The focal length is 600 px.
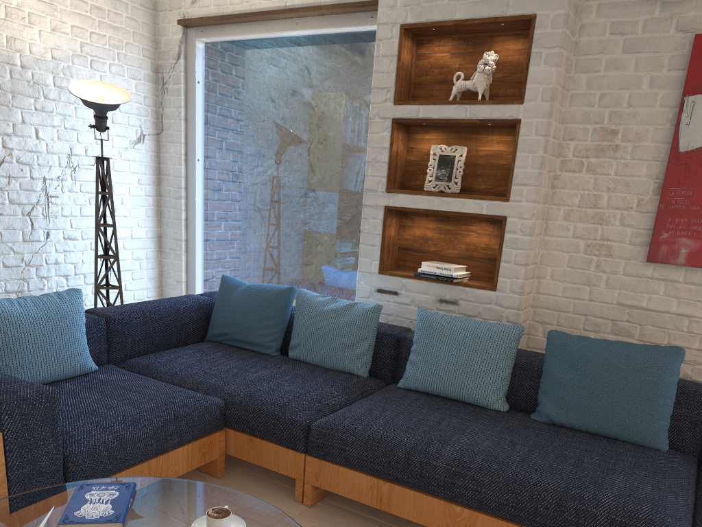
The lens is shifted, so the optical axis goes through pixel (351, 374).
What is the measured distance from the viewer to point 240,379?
287 cm

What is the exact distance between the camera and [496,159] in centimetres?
307

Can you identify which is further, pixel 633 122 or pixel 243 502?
pixel 633 122

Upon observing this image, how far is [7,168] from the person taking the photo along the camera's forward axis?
11.2 feet

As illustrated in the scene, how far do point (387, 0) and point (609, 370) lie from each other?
7.02ft

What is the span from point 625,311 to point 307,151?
212 cm

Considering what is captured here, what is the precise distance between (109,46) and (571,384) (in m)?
3.48

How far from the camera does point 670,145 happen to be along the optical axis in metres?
2.67

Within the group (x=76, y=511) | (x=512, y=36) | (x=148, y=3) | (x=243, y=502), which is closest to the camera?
(x=76, y=511)

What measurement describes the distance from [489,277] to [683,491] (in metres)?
1.52

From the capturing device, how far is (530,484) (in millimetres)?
2078

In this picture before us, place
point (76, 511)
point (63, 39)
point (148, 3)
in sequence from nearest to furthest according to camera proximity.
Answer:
1. point (76, 511)
2. point (63, 39)
3. point (148, 3)

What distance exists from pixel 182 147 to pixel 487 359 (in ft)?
9.02

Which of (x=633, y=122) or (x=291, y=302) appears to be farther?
(x=291, y=302)

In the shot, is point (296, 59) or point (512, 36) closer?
point (512, 36)

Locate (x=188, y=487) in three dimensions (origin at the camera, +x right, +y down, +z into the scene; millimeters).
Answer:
(-501, 346, 1838)

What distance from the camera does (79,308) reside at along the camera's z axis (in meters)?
2.72

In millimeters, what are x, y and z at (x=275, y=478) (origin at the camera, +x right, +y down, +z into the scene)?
(-358, 490, 2827)

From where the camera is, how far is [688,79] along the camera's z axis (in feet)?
8.41

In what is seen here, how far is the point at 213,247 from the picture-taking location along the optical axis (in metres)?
4.32

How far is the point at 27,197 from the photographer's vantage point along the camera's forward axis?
3533 mm

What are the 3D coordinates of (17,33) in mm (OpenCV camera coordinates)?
(-1840, -1880, 3298)

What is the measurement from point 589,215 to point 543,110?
0.54 metres
